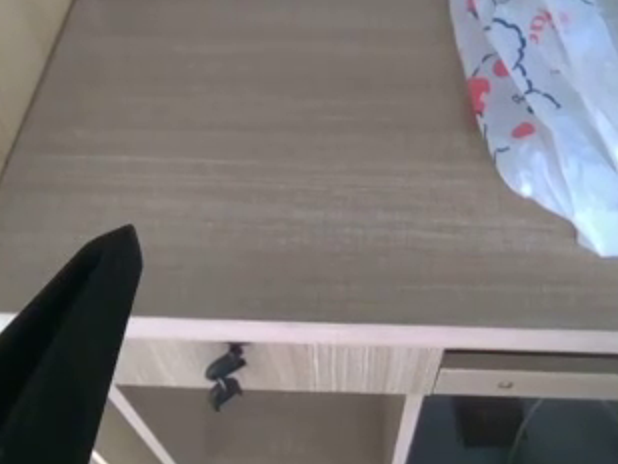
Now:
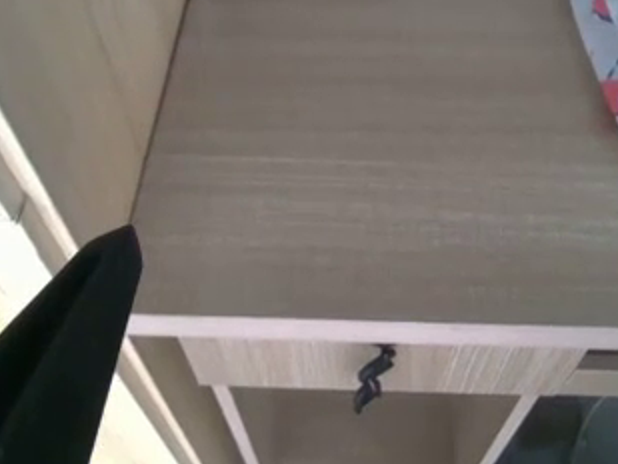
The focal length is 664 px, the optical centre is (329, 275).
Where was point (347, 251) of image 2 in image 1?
[193, 249]
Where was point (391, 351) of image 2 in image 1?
[238, 349]
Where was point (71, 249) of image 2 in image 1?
out of view
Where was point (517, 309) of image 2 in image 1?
[354, 306]
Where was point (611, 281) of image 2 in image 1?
[453, 278]
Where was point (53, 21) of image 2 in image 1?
out of view
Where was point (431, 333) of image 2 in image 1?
[268, 330]
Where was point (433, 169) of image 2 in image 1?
[292, 167]
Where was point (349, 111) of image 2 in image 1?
[217, 109]
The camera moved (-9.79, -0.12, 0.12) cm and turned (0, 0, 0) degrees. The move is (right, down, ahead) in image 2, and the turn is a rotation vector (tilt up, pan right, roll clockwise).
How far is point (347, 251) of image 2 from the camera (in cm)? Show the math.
Same point in image 1: (193, 249)
Lens distortion: small
Corrected for the turn = (193, 249) rotated by (0, 0, 0) degrees = (193, 249)
Disparity in x = 193 − 347 = -154 px
Pixels from centre = 193 − 329 = -136 px
Depth = (focal length × move right − pixels from centre × move ahead) ÷ disparity = (664 × (-9.79) − (-136) × 0.12) ÷ (-154) = (-6500.56 − (-16.32)) ÷ (-154) = -6484.24 ÷ (-154) = 42.1 cm
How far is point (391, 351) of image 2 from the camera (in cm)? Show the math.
Same point in image 1: (238, 349)
Lens distortion: small
Corrected for the turn = (238, 349) rotated by (0, 0, 0) degrees = (238, 349)
Disparity in x = 238 − 391 = -153 px
Pixels from centre = 238 − 329 = -91 px
Depth = (focal length × move right − pixels from centre × move ahead) ÷ disparity = (664 × (-9.79) − (-91) × 0.12) ÷ (-153) = (-6500.56 − (-10.92)) ÷ (-153) = -6489.64 ÷ (-153) = 42.4 cm
